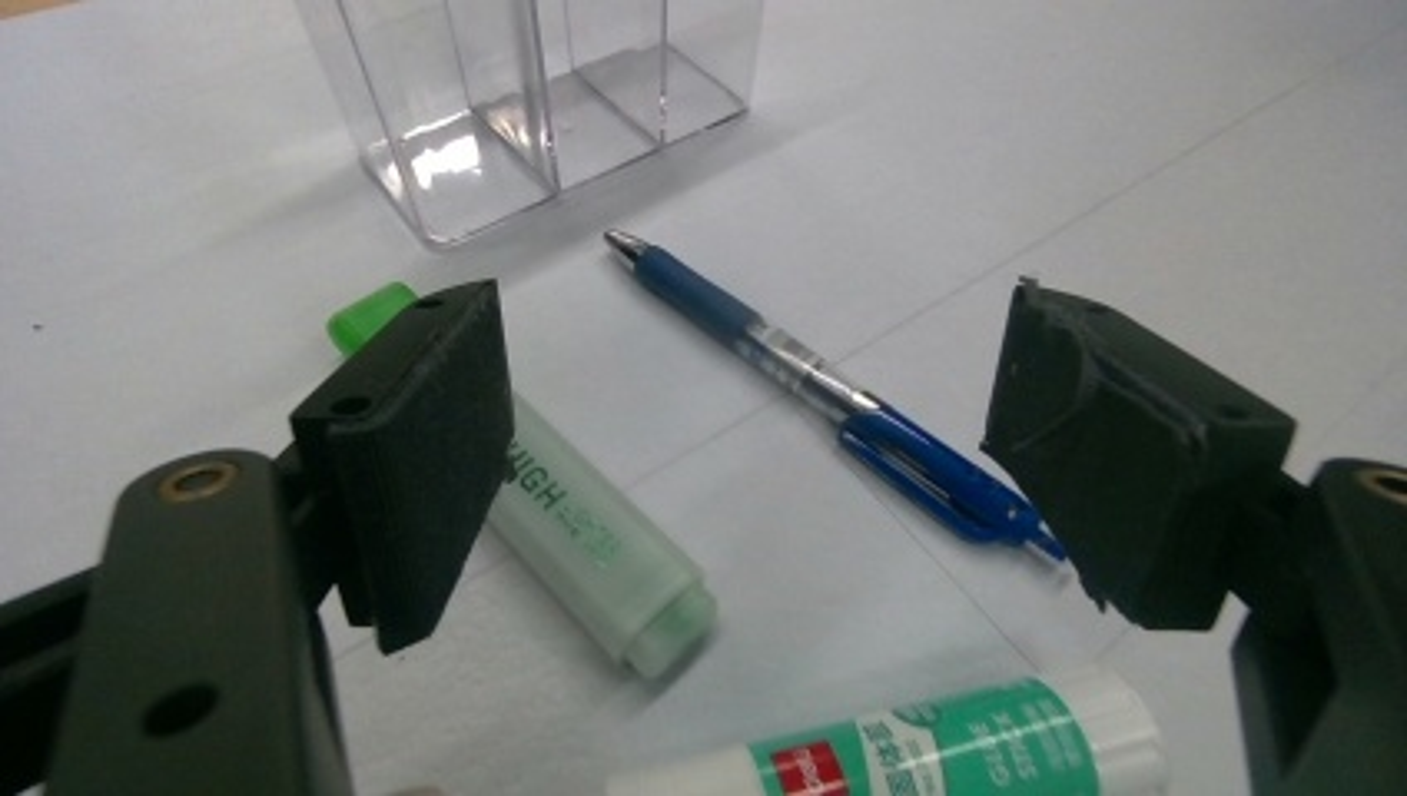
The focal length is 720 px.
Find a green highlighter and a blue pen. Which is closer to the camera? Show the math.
Green highlighter: at (582, 532), depth ≈ 15.1 cm
Blue pen: at (831, 399), depth ≈ 18.2 cm
Compare the depths: 15.1 < 18.2
Answer: green highlighter
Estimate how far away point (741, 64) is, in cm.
24.3
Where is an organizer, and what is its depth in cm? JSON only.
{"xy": [532, 101], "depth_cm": 20.0}
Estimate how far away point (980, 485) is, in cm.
16.8
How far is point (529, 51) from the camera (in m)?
0.19
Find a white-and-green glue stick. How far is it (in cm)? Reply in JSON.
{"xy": [930, 754], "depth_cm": 12.2}
